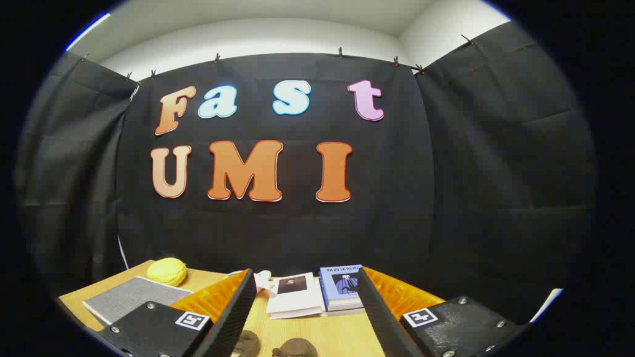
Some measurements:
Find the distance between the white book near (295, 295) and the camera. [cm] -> 52
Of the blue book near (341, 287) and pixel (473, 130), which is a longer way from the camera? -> pixel (473, 130)
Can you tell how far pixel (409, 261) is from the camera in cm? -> 86
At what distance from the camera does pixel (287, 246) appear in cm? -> 83
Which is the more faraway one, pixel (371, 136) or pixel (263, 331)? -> pixel (371, 136)
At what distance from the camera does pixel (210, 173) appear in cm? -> 84
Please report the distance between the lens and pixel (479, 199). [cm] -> 67
